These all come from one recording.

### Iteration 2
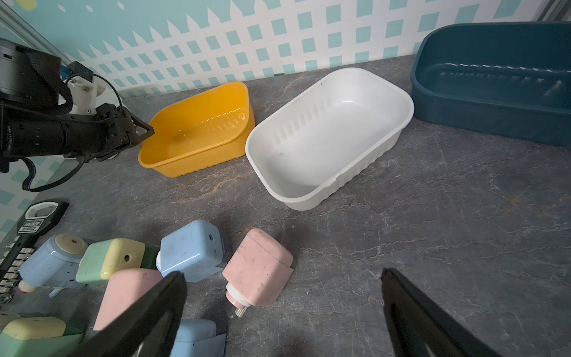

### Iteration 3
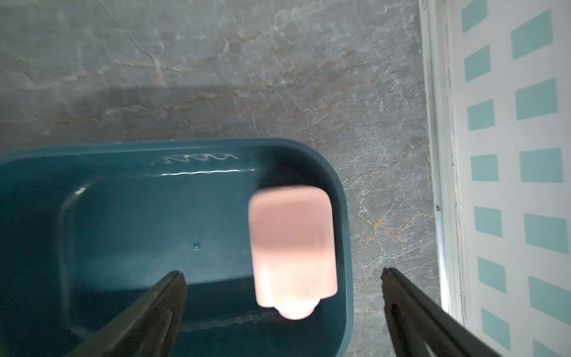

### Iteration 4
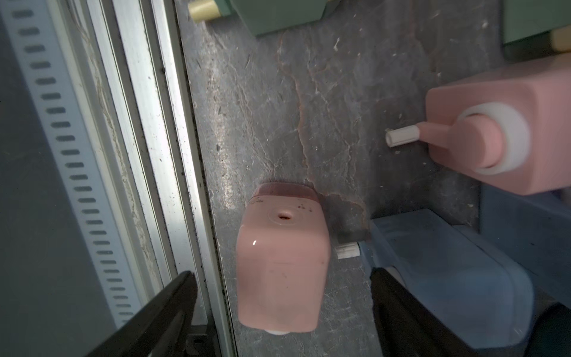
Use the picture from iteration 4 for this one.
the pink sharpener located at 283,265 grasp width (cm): 5.1
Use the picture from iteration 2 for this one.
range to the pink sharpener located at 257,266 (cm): 22.1
